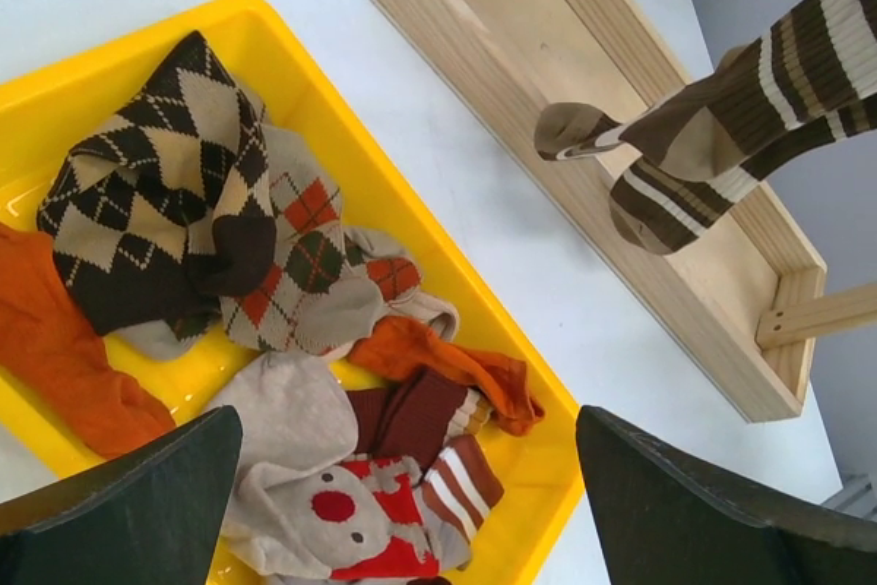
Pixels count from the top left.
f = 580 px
lateral gap from the gripper to the yellow tray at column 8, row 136: 7.2 in to the left
forward gap from the jaw tips along the tool axis to the yellow tray: 6.1 in
